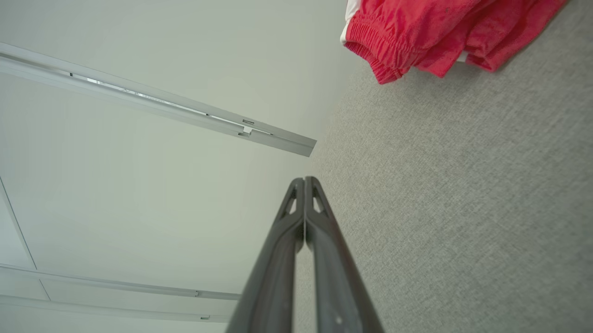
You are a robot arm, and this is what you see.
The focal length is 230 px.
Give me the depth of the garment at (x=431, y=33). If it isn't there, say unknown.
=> ~13.6 centimetres.
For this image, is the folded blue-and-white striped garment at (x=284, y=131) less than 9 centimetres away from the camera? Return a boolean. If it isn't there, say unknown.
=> unknown
